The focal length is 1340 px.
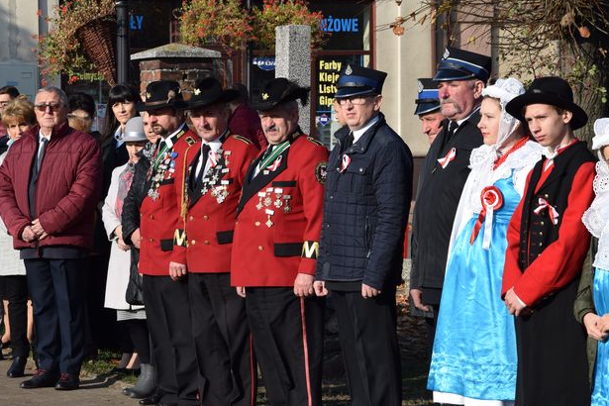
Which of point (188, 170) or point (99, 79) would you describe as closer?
point (188, 170)

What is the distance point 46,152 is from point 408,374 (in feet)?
10.6

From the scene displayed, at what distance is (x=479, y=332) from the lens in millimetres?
6251

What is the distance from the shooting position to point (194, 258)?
8289 mm

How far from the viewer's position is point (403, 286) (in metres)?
14.8

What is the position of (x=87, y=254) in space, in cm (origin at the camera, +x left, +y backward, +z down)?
(161, -999, 39)

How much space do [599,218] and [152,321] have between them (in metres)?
4.05

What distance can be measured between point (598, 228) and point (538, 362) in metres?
0.67

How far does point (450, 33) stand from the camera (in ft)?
39.2

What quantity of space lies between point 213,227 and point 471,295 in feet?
7.74

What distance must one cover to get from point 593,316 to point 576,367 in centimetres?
32

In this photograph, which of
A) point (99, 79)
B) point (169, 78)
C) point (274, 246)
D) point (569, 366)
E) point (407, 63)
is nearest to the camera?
point (569, 366)

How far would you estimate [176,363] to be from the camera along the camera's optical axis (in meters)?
8.72

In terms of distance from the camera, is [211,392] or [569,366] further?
[211,392]

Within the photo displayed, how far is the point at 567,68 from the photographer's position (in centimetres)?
1017

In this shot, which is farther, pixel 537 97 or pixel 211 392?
pixel 211 392

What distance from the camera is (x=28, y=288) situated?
10313 mm

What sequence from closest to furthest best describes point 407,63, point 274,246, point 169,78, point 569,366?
point 569,366
point 274,246
point 169,78
point 407,63

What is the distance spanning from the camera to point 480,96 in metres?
7.04

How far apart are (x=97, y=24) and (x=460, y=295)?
10.5 m

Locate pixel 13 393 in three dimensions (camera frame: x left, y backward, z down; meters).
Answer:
(2.06, -9.51, 1.35)

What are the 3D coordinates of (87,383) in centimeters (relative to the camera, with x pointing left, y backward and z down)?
(161, -995, 134)

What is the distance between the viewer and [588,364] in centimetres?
588
